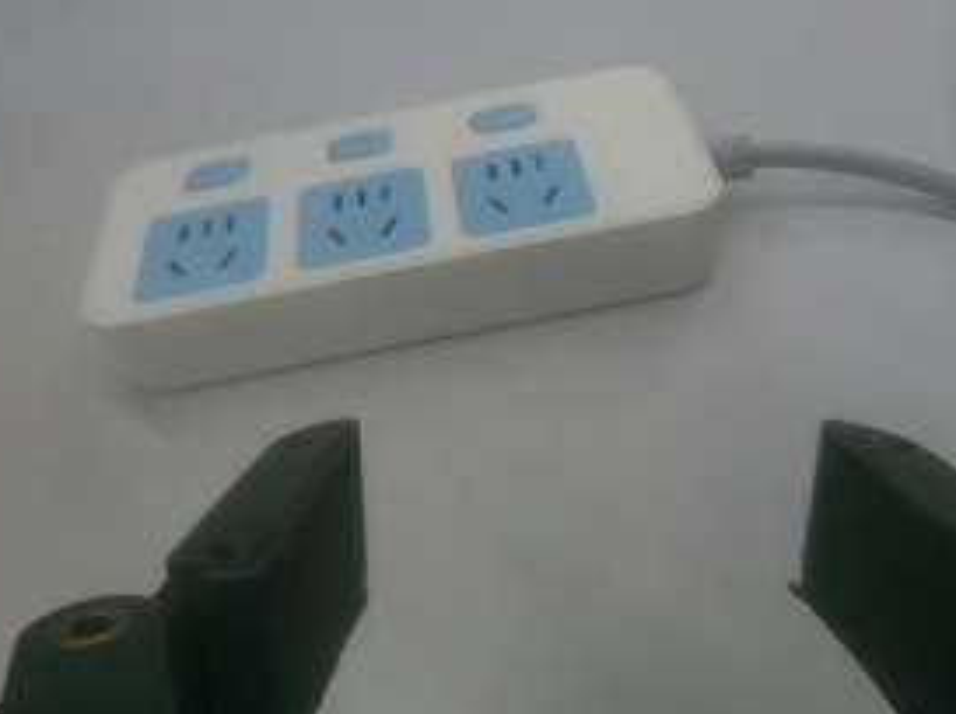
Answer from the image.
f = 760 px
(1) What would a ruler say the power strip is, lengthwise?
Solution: 165mm
